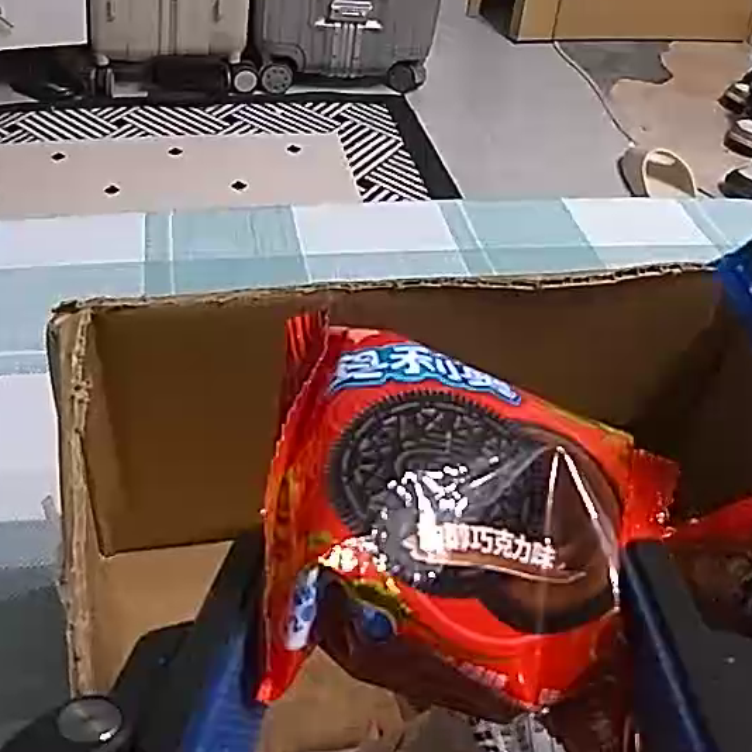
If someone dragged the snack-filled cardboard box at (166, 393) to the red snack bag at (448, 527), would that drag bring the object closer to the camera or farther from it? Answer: Closer
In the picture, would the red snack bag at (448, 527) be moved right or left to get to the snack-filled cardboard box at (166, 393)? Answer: Left
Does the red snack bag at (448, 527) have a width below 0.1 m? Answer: Yep
